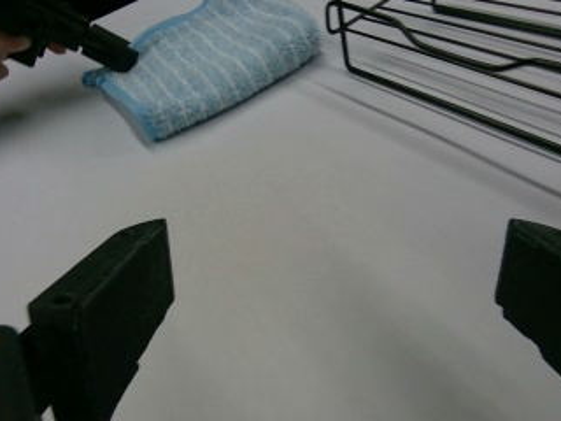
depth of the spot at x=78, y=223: 24.6 centimeters
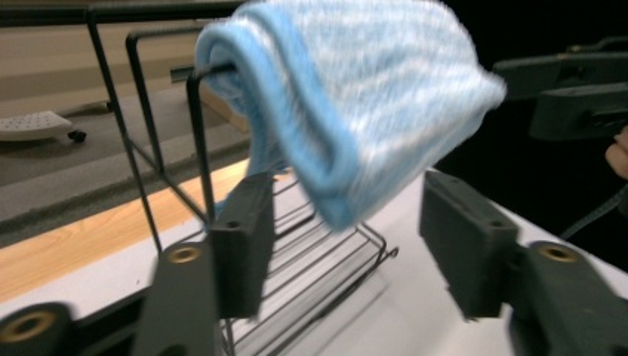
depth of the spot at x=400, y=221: 45.5 centimeters
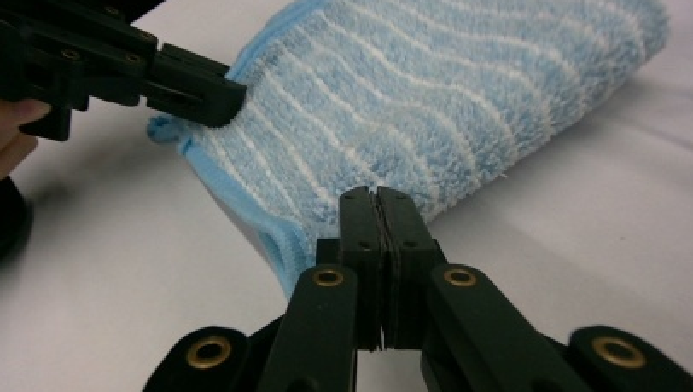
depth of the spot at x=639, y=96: 13.8 centimeters
